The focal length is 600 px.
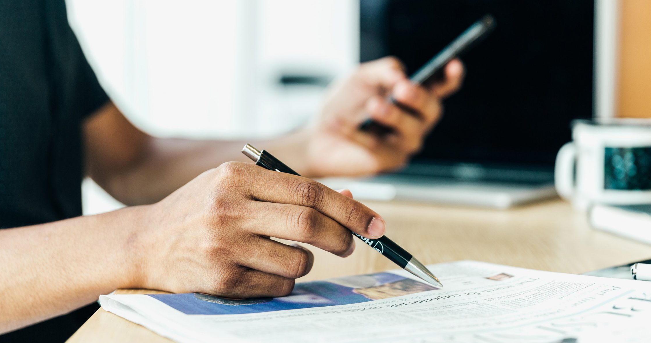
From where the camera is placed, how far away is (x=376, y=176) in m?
1.24

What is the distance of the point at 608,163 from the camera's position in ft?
2.79

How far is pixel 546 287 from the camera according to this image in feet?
1.46

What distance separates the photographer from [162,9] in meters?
2.33

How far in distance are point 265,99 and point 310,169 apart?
1.77m

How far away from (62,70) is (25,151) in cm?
15

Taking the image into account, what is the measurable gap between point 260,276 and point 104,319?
108 millimetres

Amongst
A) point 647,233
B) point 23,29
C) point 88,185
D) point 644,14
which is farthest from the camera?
point 88,185

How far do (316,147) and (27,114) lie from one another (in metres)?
0.47

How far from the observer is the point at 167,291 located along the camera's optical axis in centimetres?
47

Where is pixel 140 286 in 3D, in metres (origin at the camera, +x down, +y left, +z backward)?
(0.09, 0.15, -0.48)

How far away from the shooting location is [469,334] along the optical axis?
1.11 ft

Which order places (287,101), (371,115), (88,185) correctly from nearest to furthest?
(371,115) < (88,185) < (287,101)

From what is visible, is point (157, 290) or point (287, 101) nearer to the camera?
point (157, 290)

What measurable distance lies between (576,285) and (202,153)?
2.61 feet

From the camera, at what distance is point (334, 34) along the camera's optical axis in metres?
2.58

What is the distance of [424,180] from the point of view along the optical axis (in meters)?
1.18

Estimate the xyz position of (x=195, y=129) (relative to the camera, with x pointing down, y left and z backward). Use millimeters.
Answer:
(-181, 552, -2553)

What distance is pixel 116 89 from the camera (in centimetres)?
210

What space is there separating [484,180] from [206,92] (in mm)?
1693

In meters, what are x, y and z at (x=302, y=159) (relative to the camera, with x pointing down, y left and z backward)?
(-0.02, 0.04, -1.09)

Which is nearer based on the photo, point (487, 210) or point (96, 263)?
point (96, 263)
